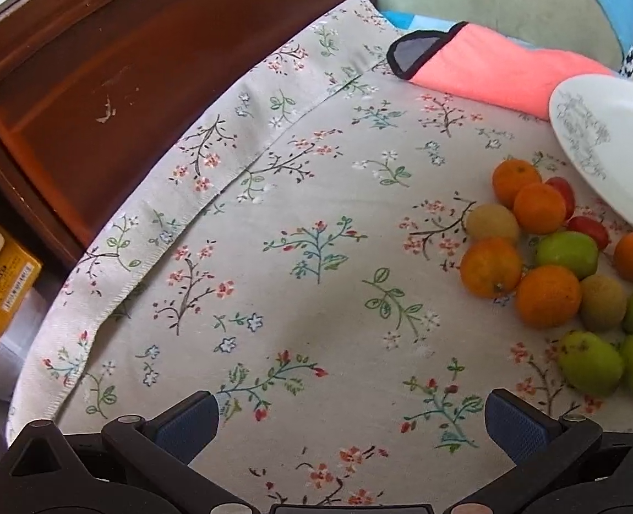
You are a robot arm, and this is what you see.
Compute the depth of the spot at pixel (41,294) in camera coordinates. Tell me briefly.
Close to 368 mm.
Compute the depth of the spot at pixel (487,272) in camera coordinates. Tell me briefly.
Depth: 184 mm.
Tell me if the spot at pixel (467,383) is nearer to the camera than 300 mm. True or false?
True
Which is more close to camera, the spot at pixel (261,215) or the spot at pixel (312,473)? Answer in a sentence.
I'd say the spot at pixel (312,473).
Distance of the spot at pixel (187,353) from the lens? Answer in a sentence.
The depth is 210 mm.
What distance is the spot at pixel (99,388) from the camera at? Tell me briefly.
204 mm or so.
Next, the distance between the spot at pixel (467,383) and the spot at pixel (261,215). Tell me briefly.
Roughly 159 mm.
